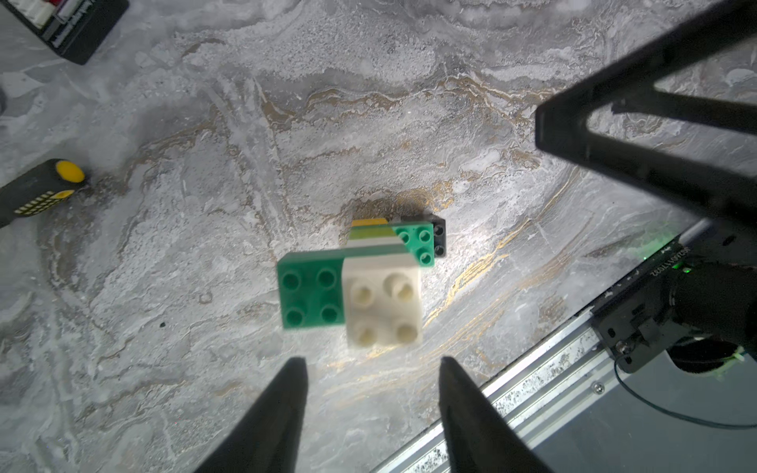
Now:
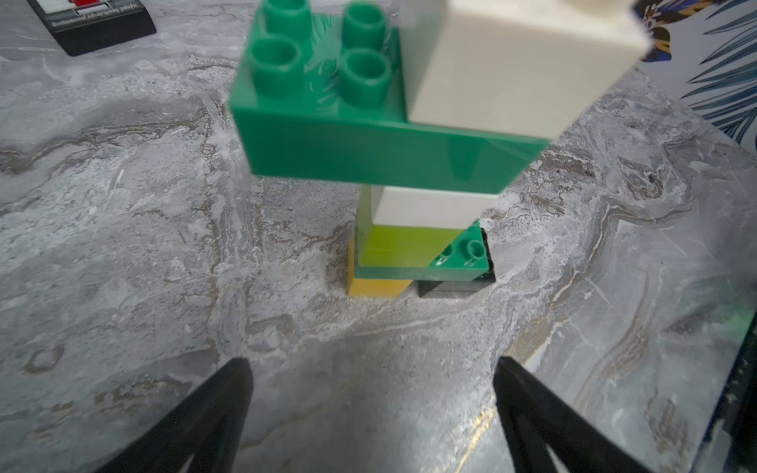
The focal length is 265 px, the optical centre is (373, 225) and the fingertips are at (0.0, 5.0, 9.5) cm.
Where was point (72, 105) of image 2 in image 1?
[117, 124]
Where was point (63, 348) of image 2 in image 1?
[211, 293]
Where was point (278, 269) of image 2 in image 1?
[308, 241]
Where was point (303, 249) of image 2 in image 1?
[321, 225]
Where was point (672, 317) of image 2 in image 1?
[595, 246]
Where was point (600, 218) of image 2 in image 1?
[573, 166]
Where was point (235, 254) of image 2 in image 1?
[279, 233]
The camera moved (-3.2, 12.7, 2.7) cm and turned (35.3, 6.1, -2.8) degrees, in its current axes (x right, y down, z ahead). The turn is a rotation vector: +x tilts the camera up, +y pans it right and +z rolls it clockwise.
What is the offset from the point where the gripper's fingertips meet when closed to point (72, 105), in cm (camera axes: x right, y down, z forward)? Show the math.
Match in image 1: (117, 124)
Lens distortion: small
Without the rotation = (117, 124) rotated by (-35.3, -6.1, 2.8) degrees = (75, 278)
Shift in y = 278 - 105 = 173 px
Pixels from centre = 278 - 225 = 53 px
Depth = (focal length · move down - pixels from centre · move ahead) / shift = (265 · 12.7 - 53 · 2.7) / 173 = (3365.5 - 143.1) / 173 = 3222.4 / 173 = 18.6 cm
Right of the camera ≈ -21.2 cm
Down from the camera ≈ -7.9 cm
From the fingertips = (right, down, depth) - fingertips = (-21.2, -7.9, 18.6) - (0.0, 5.0, 9.5) = (-21.2, -12.9, 9.1) cm
Between the fingers? no
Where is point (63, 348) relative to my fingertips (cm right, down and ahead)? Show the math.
Match in image 1: (211, 293)
Lens distortion: small
Without the rotation = (211, 293) rotated by (-35.3, -6.1, 2.8) degrees = (58, 545)
Shift in y = 545 - 348 = 197 px
Pixels from centre = 545 - 225 = 320 px
Depth = (focal length · move down - pixels from centre · move ahead) / shift = (265 · 12.7 - 320 · 2.7) / 197 = (3365.5 - 864) / 197 = 2501.5 / 197 = 12.7 cm
Right of the camera ≈ -14.9 cm
Down from the camera ≈ 5.6 cm
From the fingertips = (right, down, depth) - fingertips = (-14.9, 5.6, 12.7) - (0.0, 5.0, 9.5) = (-14.9, 0.6, 3.2) cm
Between the fingers? no
